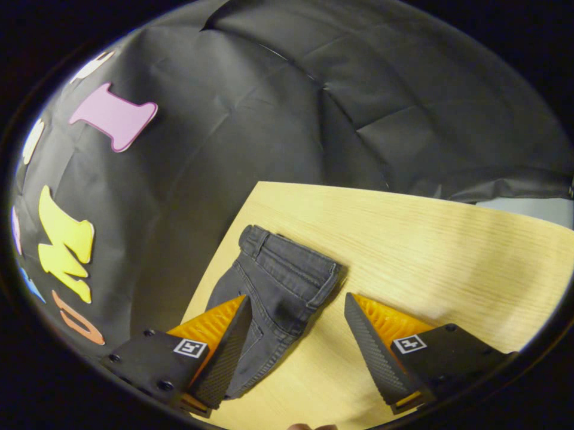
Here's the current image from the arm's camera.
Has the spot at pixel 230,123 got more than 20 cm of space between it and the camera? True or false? true
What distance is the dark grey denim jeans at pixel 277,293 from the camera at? 18.4 cm
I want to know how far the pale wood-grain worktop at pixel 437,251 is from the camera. 10.2 cm
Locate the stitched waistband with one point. 295,256
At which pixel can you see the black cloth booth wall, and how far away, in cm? 282,119, 48.8 cm
